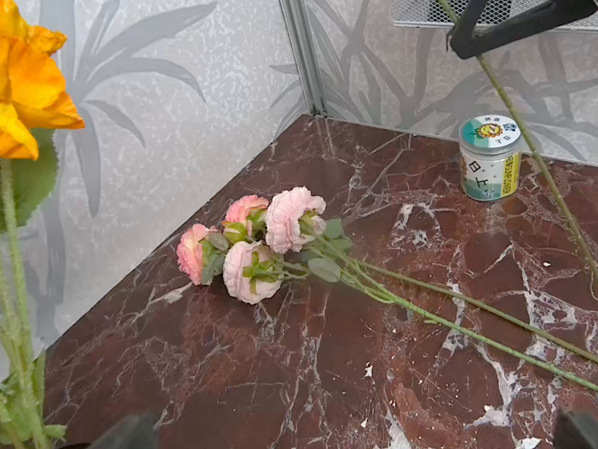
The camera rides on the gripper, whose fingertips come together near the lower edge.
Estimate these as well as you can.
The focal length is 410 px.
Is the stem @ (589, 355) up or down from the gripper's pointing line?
down
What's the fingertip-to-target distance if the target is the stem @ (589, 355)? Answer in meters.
0.398
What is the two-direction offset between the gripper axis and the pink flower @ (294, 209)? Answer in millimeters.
left by 71; down by 133
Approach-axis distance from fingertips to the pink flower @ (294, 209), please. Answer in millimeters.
360
